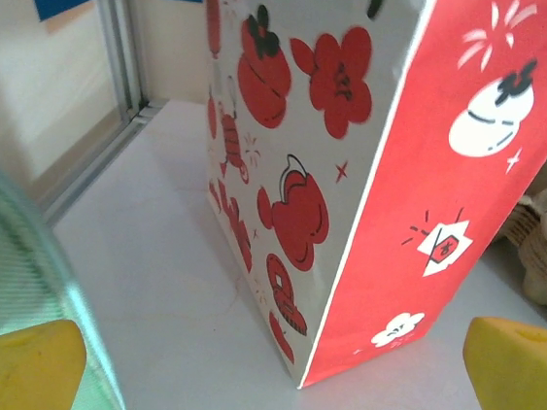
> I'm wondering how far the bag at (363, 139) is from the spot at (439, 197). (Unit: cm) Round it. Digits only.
5
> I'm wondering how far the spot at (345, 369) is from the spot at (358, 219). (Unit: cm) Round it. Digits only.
16
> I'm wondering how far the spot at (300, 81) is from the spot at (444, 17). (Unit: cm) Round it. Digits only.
7
